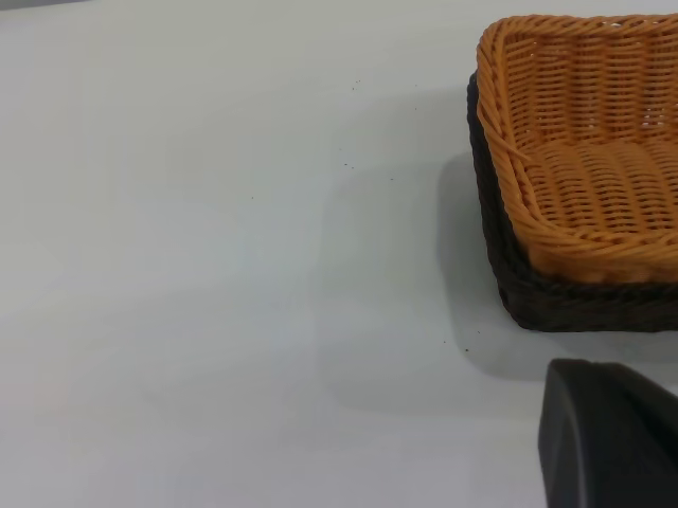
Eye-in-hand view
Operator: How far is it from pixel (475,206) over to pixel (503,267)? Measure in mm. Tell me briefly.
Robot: Somewhere around 156 millimeters.
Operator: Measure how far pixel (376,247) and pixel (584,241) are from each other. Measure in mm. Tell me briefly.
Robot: Around 200 millimeters, point to point.
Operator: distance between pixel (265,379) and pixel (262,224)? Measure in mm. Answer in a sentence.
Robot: I'd say 129 millimeters.
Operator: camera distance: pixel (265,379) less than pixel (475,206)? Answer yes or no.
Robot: Yes.
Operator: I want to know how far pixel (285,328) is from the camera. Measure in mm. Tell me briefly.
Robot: 458 millimeters from the camera.
